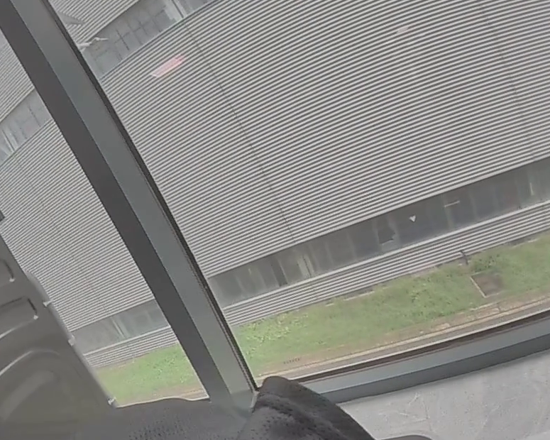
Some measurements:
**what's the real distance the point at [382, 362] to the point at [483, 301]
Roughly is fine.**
Taking depth into account, the point at [382, 362] and the point at [483, 301] are 32 centimeters apart.

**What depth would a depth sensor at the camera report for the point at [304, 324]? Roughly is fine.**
The range from the camera to the point at [304, 324] is 101 centimeters.

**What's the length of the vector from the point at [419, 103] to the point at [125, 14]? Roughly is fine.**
Going straight from the point at [419, 103] to the point at [125, 14] covers 69 centimeters.

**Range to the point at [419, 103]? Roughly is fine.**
Looking through the camera, the point at [419, 103] is about 86 centimeters away.

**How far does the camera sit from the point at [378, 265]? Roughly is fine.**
The camera is separated from the point at [378, 265] by 97 centimeters.

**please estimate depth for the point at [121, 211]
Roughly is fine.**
The depth of the point at [121, 211] is 80 centimeters.

